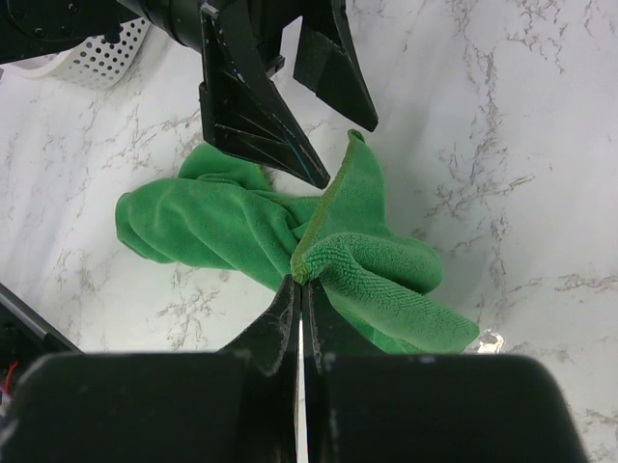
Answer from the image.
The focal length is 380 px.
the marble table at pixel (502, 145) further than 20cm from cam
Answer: yes
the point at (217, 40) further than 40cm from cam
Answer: no
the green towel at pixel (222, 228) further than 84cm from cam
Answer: no
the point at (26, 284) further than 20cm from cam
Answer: yes
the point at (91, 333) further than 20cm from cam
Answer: yes
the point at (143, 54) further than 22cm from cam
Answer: yes
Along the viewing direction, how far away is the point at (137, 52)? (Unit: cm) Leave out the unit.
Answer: 46.8
